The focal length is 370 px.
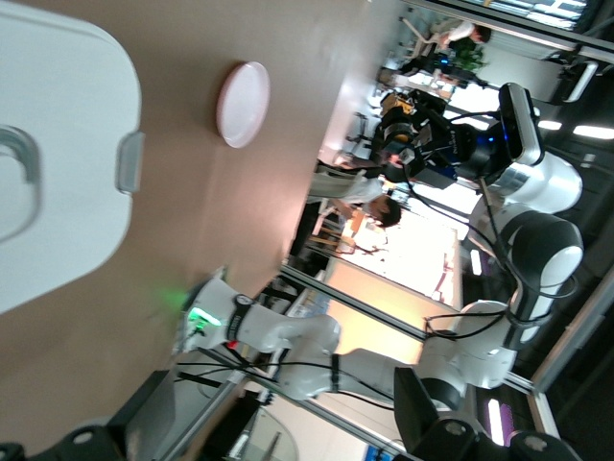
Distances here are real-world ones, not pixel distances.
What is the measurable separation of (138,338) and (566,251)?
0.835 metres

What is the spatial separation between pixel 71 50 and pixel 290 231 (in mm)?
1339

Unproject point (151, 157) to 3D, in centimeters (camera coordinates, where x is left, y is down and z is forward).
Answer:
(26.7, -12.8, 62.1)

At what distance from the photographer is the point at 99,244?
0.381m

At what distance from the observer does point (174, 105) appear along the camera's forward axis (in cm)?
61.9

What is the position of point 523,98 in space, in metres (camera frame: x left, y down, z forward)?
(-0.321, -0.205, 0.555)

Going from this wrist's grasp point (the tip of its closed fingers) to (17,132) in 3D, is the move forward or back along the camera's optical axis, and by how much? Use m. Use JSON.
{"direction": "forward", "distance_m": 0.098}

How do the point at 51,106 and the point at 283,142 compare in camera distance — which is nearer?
the point at 51,106

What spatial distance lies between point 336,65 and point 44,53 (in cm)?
113.2

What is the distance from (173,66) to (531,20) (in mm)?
1010

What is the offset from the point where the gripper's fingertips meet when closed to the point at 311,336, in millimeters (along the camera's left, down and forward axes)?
(-13, 205, 811)

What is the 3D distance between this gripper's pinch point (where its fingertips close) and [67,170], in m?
0.269

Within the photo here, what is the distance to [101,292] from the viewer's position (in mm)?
645

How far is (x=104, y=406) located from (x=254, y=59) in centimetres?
81.8

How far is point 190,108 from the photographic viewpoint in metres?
0.662

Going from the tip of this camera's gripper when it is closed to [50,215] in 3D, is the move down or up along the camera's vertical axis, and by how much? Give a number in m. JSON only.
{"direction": "up", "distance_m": 0.078}

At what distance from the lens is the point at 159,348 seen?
36.65 inches

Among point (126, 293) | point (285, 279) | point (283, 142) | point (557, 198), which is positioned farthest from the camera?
point (285, 279)

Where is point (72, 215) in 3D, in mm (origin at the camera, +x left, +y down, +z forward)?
(215, -17, 334)

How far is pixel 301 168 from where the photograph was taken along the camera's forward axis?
1.388 meters

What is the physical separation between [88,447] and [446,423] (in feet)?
0.325

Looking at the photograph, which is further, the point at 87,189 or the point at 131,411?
the point at 87,189

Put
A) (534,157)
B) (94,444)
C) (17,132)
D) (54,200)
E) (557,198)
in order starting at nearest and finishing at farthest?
(94,444) → (17,132) → (54,200) → (534,157) → (557,198)

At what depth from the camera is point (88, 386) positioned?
0.723 meters

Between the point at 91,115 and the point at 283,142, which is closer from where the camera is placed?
the point at 91,115

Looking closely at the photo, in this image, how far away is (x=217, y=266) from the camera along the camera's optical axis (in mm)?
1048

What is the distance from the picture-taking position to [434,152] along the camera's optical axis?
0.571 m
